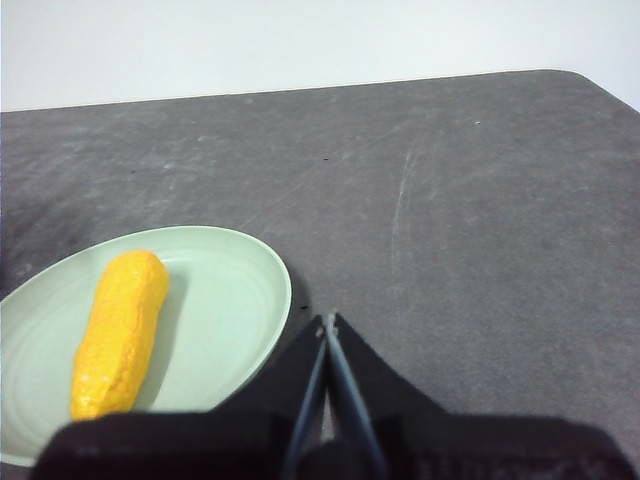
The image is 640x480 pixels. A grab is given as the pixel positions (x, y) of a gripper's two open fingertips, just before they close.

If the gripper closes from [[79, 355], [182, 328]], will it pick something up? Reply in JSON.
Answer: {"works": true}

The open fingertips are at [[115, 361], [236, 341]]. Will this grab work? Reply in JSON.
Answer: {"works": false, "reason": "finger_hits_object"}

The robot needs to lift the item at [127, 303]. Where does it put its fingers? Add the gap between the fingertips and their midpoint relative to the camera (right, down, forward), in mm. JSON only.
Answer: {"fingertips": [[72, 331], [193, 338]], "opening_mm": 85, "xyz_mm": [-125, 61, 289]}

